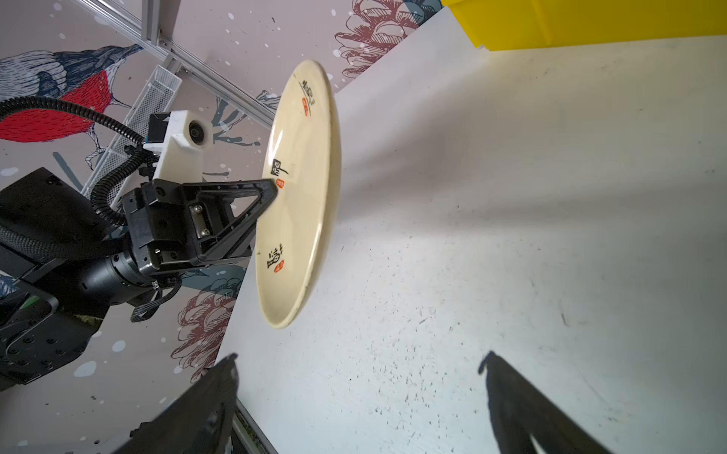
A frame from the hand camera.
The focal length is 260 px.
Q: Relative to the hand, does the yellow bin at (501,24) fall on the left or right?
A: Right.
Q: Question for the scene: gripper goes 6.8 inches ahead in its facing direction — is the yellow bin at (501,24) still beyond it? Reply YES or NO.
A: YES.
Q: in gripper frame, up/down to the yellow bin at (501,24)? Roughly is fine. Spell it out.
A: Six inches up.
